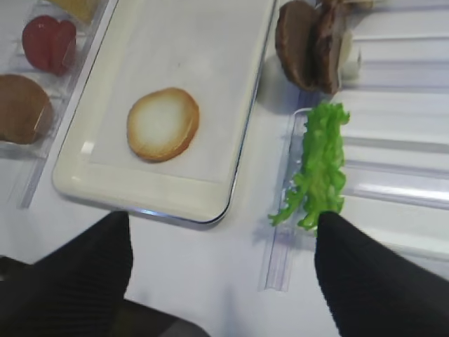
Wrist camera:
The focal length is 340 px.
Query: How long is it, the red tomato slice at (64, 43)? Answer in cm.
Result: Around 7.9 cm
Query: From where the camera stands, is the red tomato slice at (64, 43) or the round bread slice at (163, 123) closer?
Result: The round bread slice
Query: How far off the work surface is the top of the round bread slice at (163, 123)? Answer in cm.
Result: Around 2.1 cm
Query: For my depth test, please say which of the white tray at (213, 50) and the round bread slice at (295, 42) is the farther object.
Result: The white tray
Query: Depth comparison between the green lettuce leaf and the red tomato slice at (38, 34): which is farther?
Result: The red tomato slice
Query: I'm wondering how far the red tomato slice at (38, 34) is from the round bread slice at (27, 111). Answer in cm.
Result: Around 11.0 cm
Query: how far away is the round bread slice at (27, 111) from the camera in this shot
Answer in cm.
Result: Around 47.0 cm
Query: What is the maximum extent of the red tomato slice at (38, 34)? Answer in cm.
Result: Around 7.3 cm
